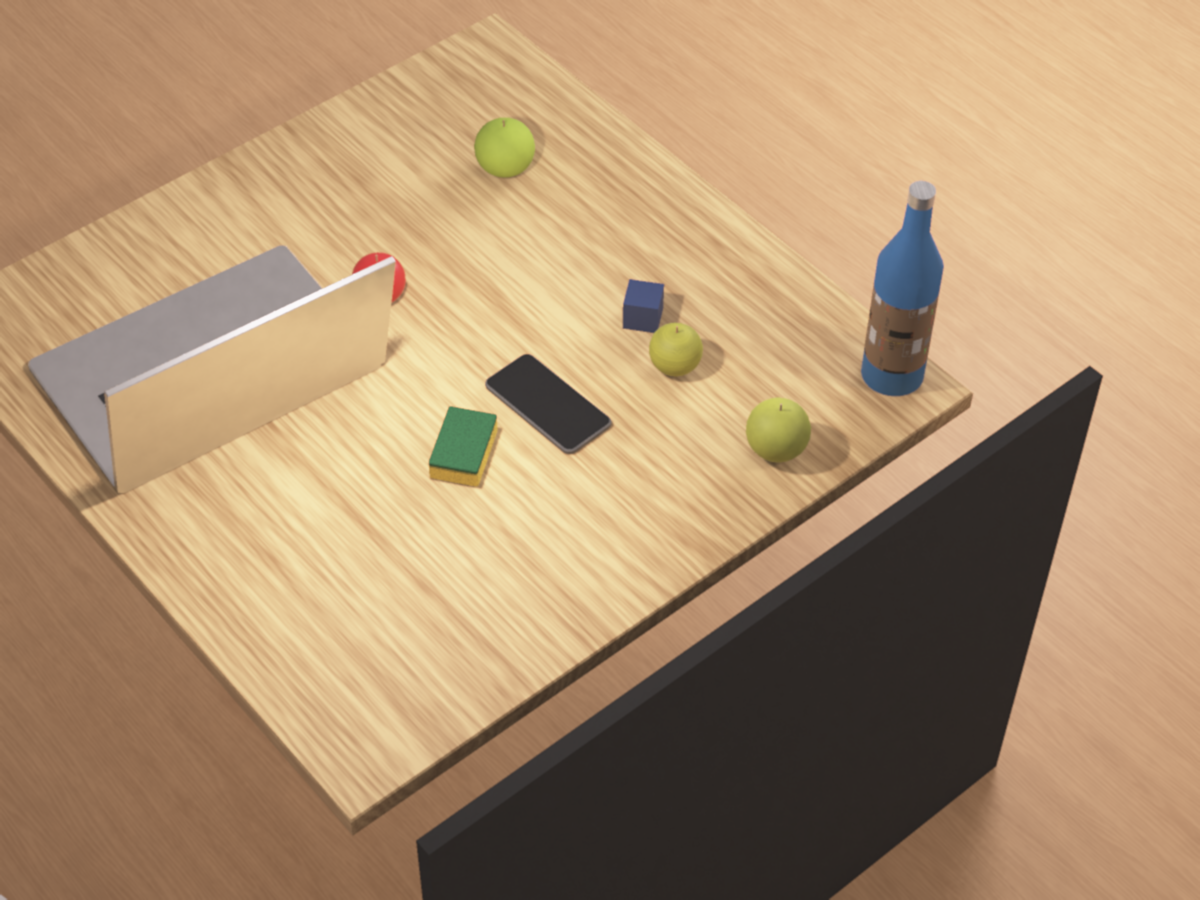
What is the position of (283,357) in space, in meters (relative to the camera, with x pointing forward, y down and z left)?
(2.499, -0.104, 0.357)

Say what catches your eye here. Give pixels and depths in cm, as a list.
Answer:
- laptop (219, 371): 243.7 cm
- bottle (904, 301): 251.8 cm

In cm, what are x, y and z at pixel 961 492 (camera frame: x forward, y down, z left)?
(238.7, 4.6, -39.0)

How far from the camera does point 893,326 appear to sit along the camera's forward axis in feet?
8.376

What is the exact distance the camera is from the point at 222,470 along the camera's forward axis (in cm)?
256.1

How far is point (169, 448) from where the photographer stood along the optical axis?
8.250ft

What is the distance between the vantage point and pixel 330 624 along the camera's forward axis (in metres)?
2.423

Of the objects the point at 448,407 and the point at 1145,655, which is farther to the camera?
the point at 1145,655

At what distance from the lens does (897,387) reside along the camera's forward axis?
2.630 m

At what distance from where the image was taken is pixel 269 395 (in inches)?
100.55

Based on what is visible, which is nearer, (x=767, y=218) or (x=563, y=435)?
(x=563, y=435)

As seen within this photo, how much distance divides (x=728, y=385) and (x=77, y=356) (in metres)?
0.781

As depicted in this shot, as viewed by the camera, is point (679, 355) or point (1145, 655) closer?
point (679, 355)

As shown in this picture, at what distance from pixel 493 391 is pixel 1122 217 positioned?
5.147 ft

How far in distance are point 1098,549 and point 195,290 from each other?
56.02 inches

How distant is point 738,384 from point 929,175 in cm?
132.0

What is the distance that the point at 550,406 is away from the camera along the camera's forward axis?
261.7cm

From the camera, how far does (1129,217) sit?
3.781m
